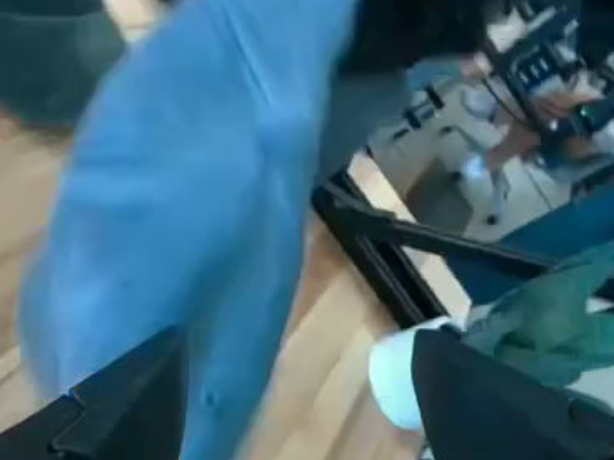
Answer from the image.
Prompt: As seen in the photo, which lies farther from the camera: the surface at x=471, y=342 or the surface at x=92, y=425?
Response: surface at x=471, y=342

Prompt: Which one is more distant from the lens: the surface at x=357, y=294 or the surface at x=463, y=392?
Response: surface at x=357, y=294

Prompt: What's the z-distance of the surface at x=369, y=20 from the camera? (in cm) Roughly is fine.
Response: 20

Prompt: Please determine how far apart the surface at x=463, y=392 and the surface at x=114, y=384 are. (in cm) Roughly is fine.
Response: 5

